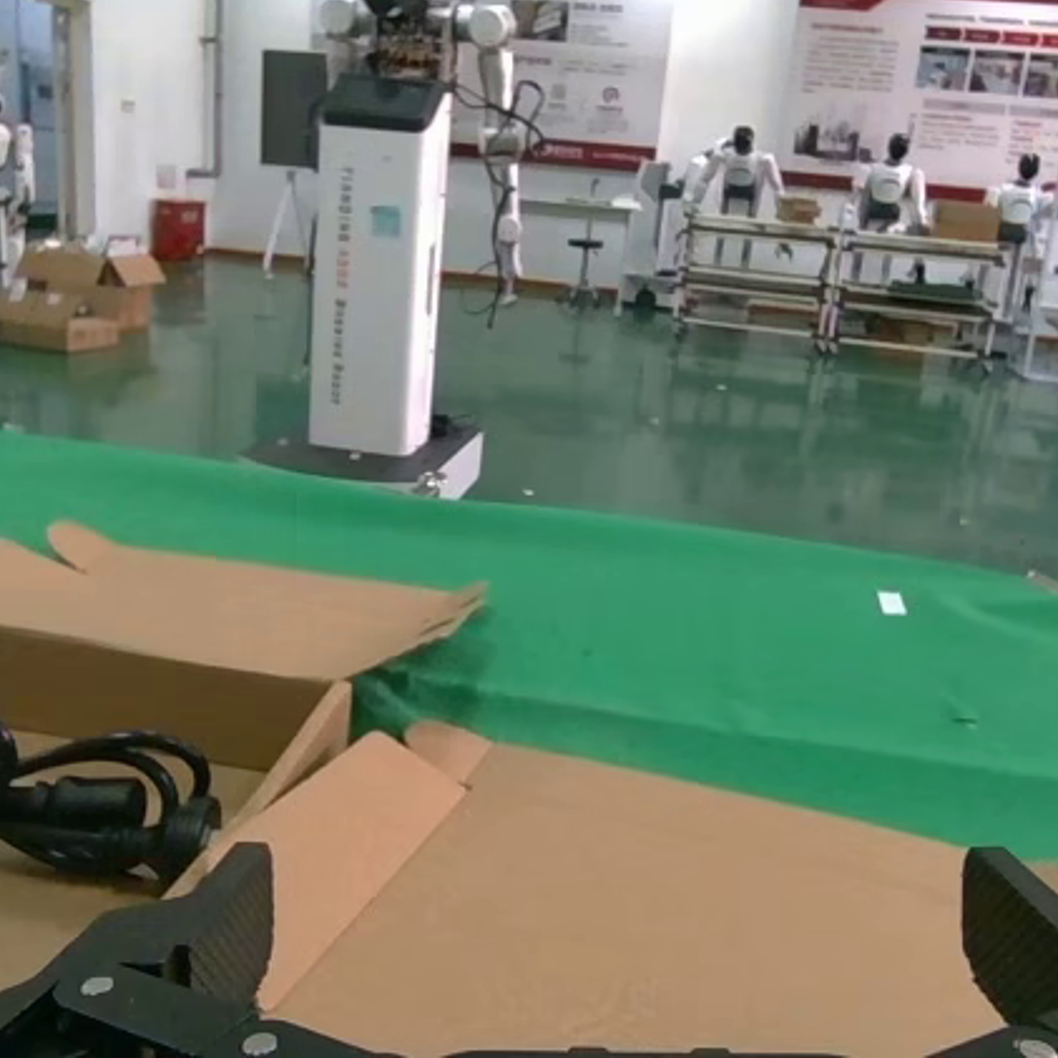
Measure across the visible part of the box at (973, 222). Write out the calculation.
Physical span ≈ 36.2 cm
Edge pixels: (934, 218), (999, 225)
Span in the image = sqrt((999 - 934)^2 + (225 - 218)^2) = 65 px
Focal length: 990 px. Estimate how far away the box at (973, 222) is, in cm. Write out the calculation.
Depth = focal length * physical span / span in the image = 990 * 36.2 / 65 = 551.4 cm
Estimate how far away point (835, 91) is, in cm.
624.3
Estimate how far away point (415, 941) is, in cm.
33.8
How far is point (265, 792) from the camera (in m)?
0.358
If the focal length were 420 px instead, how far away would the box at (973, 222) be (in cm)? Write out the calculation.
Depth = focal length * physical span / span in the image = 420 * 36.2 / 65 = 233.9 cm
